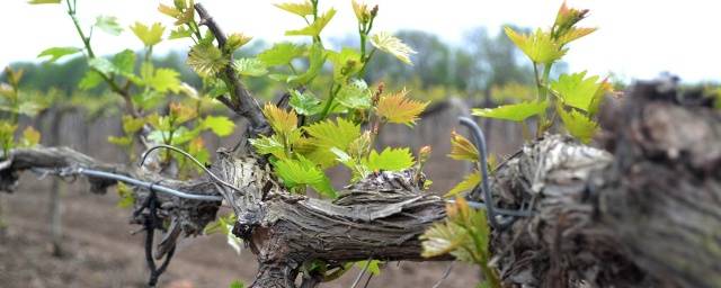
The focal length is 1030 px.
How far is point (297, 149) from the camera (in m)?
0.950
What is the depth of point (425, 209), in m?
0.790
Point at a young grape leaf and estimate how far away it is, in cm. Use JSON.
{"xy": [459, 234], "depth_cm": 71.9}
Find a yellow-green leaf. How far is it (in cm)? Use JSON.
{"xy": [513, 110], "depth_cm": 79.4}
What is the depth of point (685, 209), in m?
0.593
